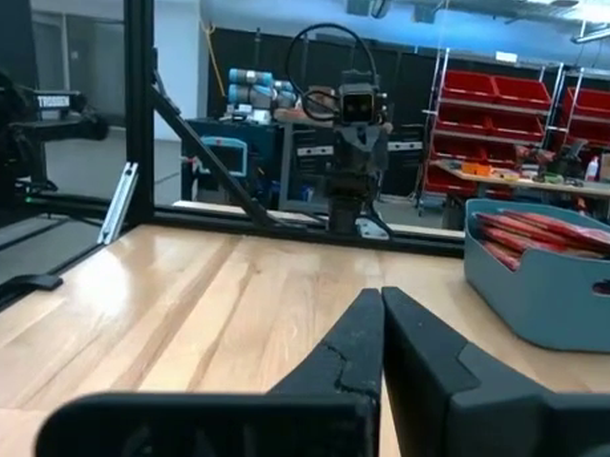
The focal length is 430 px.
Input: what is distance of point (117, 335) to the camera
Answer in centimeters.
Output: It's roughly 43 cm from the lens.
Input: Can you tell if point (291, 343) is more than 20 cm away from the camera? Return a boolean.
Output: True
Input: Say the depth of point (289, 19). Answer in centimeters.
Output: Point (289, 19) sits about 436 cm away.
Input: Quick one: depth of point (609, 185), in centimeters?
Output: About 303 cm from the camera.
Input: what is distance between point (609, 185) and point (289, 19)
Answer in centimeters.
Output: That's roughly 329 cm.
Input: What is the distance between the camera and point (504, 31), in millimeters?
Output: I'd estimate 4232 mm.
